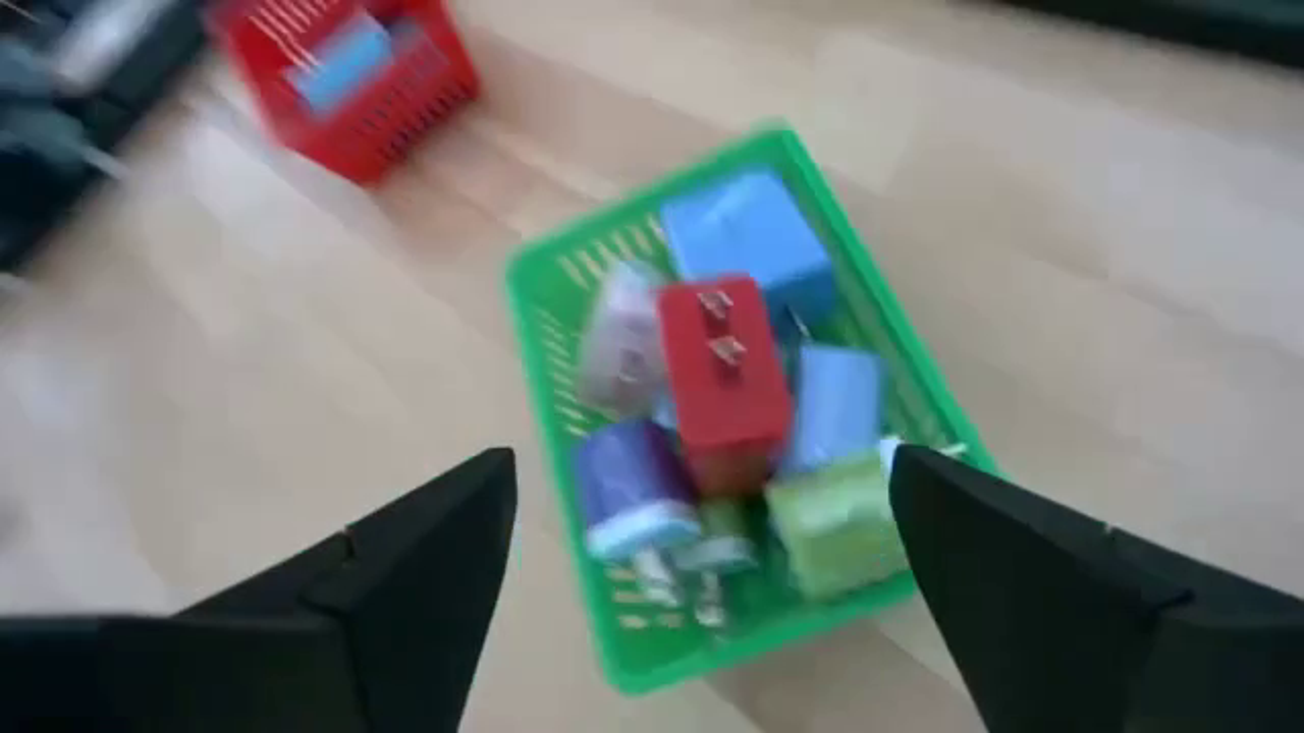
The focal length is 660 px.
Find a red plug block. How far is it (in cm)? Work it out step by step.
Location: (730, 396)
Opposite edges: (672, 397), (784, 375)
Size in pixels = √((784 - 672)² + (397 - 375)²) = 114 px
Actual size ≈ 2.8 cm
Distance from the camera = focal length × actual size / size in pixels = 660 × 2.8 / 114 = 16.2 cm
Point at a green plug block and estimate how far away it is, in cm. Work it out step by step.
Location: (830, 508)
Opposite edges: (822, 470), (854, 586)
Size in pixels = √((854 - 822)² + (586 - 470)²) = 120 px
Actual size ≈ 2.8 cm
Distance from the camera = focal length × actual size / size in pixels = 660 × 2.8 / 120 = 15.4 cm
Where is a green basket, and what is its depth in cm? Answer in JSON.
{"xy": [659, 650], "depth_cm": 17.9}
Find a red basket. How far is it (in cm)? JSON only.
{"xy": [355, 139], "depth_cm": 34.1}
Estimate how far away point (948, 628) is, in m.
0.09
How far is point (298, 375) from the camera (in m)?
0.34
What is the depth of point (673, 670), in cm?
17.1
